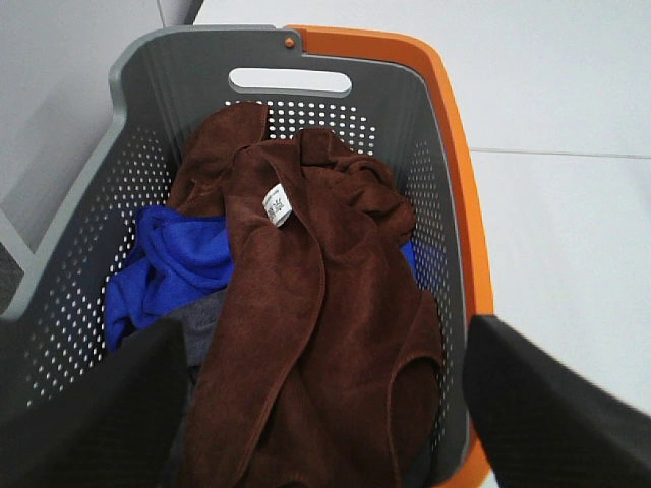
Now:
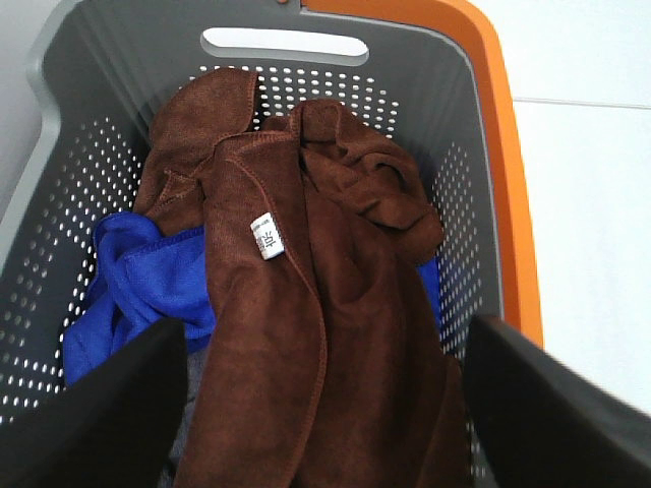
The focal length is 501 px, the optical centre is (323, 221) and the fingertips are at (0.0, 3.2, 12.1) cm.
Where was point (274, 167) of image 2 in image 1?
[283, 160]
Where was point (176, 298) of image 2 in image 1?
[202, 256]
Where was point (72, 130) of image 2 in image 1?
[132, 127]
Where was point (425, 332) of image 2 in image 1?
[403, 275]
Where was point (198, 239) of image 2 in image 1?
[219, 223]
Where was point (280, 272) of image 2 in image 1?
[286, 232]
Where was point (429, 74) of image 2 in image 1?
[397, 99]
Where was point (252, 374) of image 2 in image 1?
[266, 293]
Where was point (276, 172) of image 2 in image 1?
[284, 162]
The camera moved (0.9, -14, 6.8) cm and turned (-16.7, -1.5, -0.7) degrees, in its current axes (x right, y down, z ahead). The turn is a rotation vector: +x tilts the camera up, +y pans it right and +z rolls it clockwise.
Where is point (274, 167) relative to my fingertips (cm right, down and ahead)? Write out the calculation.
In image 1: (283, 160)
Lens distortion: small
Corrected for the turn = (283, 160) rotated by (16.7, 1.5, 0.7) degrees = (295, 1)
Parallax in y = 1 - 167 = -166 px
Pixels from centre = 1 - 221 = -220 px
Depth = (focal length · move down - pixels from centre · move ahead) / parallax = (501 · (-14) - (-220) · 6.8) / (-166) = (-7014 - (-1496)) / (-166) = -5518 / (-166) = 33.2 cm
Right of the camera = (x - centre x) · depth / focal length = (274 - 323) · 33.2 / 501 = -3.2 cm
Down from the camera = (y - centre y) · depth / focal length = (167 - 221) · 33.2 / 501 = -3.6 cm
From the fingertips = (right, down, depth) - fingertips = (-3.2, -3.6, 33.2) - (0.0, 3.2, 12.1) = (-3.2, -6.8, 21.1) cm
Between the fingers? no
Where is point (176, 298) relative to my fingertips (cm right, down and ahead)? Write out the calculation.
In image 1: (202, 256)
Lens distortion: small
Corrected for the turn = (202, 256) rotated by (16.7, 1.5, 0.7) degrees = (214, 107)
Parallax in y = 107 - 298 = -191 px
Pixels from centre = 107 - 221 = -114 px
Depth = (focal length · move down - pixels from centre · move ahead) / parallax = (501 · (-14) - (-114) · 6.8) / (-191) = (-7014 - (-775.2)) / (-191) = -6238.8 / (-191) = 32.7 cm
Right of the camera = (x - centre x) · depth / focal length = (176 - 323) · 32.7 / 501 = -9.6 cm
Down from the camera = (y - centre y) · depth / focal length = (298 - 221) · 32.7 / 501 = 5.0 cm
From the fingertips = (right, down, depth) - fingertips = (-9.6, 5.0, 32.7) - (0.0, 3.2, 12.1) = (-9.6, 1.8, 20.6) cm
Between the fingers? no
